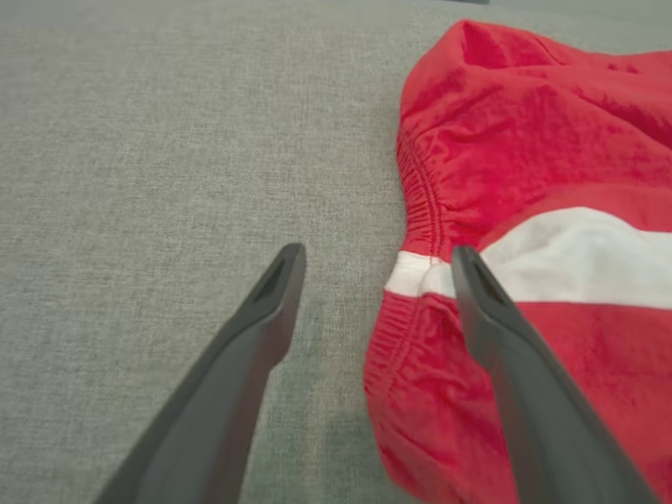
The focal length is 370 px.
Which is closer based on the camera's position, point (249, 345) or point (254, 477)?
point (249, 345)

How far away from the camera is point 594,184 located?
130mm

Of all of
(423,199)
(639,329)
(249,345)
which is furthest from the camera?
(423,199)

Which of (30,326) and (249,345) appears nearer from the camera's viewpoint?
(249,345)

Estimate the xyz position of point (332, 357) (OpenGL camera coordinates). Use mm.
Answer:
(-1, -38, -133)

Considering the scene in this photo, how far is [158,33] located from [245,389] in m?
0.23

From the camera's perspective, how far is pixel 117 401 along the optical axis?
0.13m

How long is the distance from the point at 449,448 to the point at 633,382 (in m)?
0.06

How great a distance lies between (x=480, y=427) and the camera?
0.344 feet

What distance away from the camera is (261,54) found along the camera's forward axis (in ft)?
0.67

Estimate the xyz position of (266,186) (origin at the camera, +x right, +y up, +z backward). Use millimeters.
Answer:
(-31, 29, -163)

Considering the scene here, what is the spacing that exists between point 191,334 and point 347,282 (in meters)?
0.06

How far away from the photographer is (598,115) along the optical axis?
0.14 meters

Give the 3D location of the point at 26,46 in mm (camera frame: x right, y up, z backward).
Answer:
(-176, 117, -206)

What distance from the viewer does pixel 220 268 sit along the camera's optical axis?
0.15m

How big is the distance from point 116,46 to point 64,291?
14.6 cm

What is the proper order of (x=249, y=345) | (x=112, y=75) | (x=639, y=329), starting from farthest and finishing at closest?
(x=112, y=75), (x=639, y=329), (x=249, y=345)

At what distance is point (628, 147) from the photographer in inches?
5.31

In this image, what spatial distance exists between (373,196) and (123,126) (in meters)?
0.12

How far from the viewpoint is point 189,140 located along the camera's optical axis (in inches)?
6.82

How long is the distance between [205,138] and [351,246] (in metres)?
0.09

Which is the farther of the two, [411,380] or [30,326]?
[30,326]

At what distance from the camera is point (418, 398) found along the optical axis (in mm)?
109
